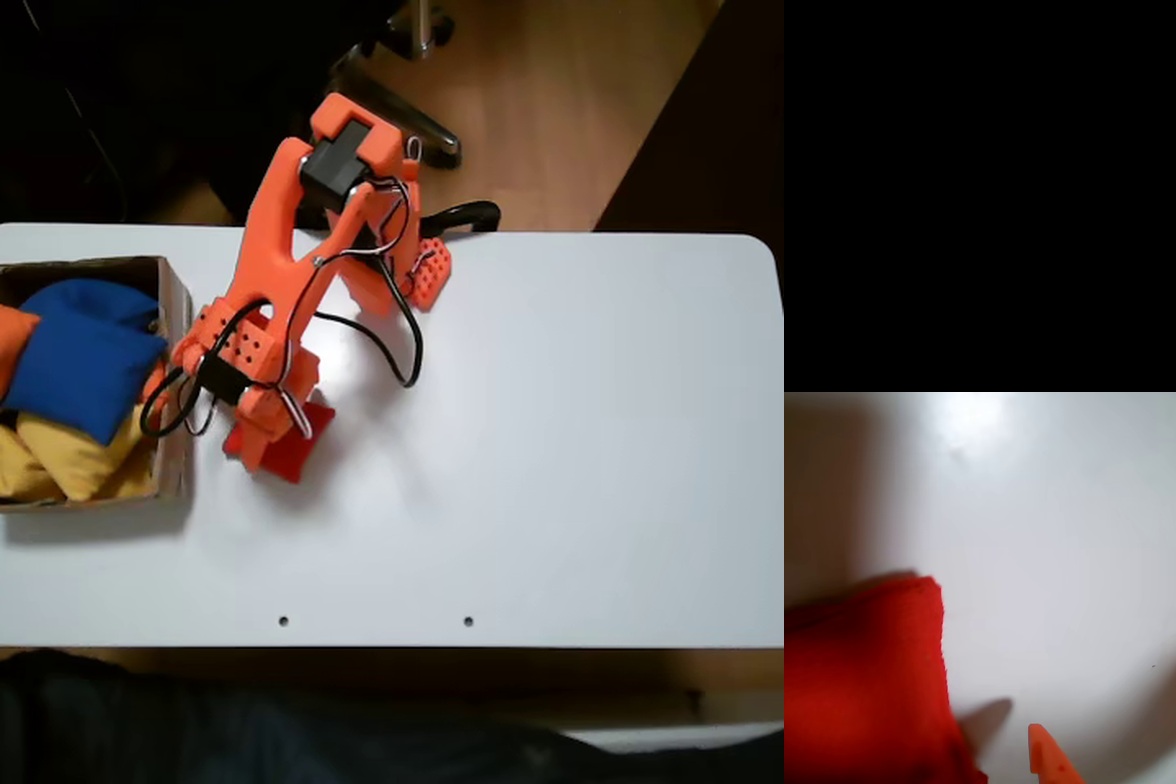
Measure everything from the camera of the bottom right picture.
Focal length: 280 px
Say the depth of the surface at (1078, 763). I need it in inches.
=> Approx. 6.4 in
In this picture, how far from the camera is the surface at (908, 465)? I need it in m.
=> Approx. 0.080 m
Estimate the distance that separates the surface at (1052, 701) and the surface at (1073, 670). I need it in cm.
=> Approx. 1.9 cm
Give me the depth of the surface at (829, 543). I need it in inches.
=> Approx. 3.3 in
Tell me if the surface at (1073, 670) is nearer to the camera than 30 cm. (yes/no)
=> Yes
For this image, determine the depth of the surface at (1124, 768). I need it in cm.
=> Approx. 18.1 cm
